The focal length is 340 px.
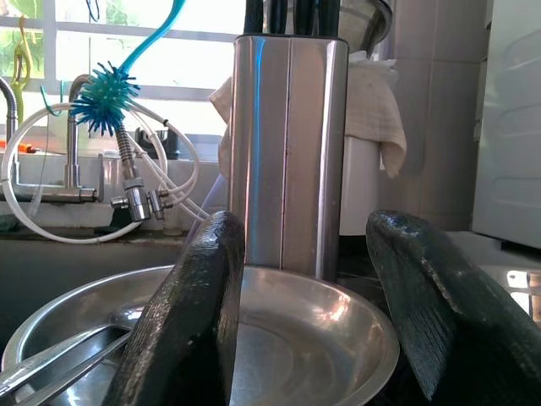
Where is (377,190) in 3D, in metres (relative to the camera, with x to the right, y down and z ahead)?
(0.165, -0.010, 0.514)

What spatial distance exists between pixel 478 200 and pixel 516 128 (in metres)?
0.110

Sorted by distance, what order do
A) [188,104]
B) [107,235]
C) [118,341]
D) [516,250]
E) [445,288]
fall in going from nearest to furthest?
[445,288], [118,341], [516,250], [107,235], [188,104]

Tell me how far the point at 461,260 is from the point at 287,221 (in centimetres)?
24.5

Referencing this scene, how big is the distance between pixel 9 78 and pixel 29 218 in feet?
0.869

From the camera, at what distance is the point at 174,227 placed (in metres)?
0.579

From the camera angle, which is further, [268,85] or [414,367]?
[268,85]

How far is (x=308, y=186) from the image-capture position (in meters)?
0.309

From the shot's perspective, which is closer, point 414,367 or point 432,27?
point 414,367

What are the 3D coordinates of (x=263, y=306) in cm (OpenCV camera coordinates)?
(-0.6, 8.6, 26.3)

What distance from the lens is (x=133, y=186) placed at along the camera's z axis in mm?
420

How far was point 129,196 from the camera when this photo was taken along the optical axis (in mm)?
419

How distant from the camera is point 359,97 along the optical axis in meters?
0.484

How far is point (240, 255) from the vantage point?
90 mm

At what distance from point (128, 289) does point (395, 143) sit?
1.253 ft

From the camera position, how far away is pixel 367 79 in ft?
1.566

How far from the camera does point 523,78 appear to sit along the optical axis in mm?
416

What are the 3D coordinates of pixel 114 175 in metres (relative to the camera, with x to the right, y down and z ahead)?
(-0.273, -0.038, 0.585)

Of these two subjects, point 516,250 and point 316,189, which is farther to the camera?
point 516,250

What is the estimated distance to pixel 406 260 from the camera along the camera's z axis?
0.074 m

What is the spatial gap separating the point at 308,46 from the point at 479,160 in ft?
1.109

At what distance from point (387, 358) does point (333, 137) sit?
20.4 centimetres

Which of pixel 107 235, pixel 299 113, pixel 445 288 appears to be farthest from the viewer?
pixel 107 235
